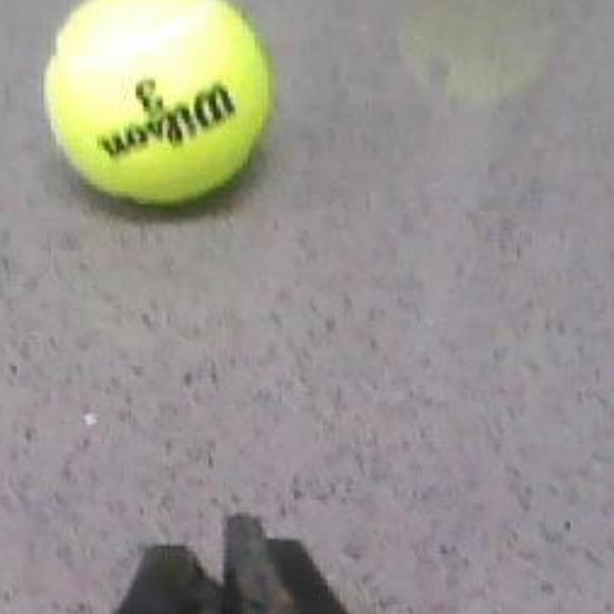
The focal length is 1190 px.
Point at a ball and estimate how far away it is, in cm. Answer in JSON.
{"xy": [158, 71], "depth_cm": 33.6}
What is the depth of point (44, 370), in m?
0.322
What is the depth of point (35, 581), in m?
0.269
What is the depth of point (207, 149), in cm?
34.9
